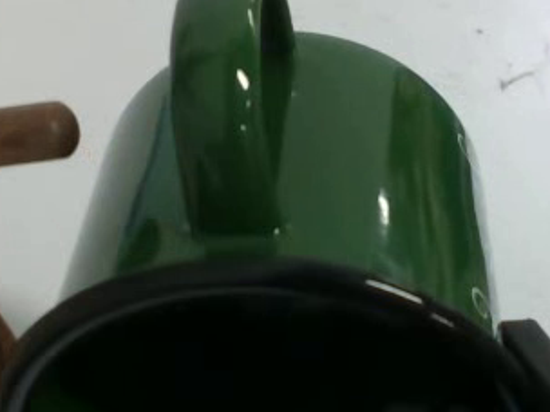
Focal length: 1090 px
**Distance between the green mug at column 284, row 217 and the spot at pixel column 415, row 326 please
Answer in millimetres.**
24 millimetres

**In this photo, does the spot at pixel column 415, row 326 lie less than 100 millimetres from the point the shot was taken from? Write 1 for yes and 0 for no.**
0

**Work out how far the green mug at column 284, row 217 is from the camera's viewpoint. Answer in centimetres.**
15.5 centimetres

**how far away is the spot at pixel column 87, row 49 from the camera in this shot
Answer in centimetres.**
41.2 centimetres

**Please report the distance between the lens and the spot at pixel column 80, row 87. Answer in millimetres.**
400 millimetres

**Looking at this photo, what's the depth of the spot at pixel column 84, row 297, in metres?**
0.149 metres

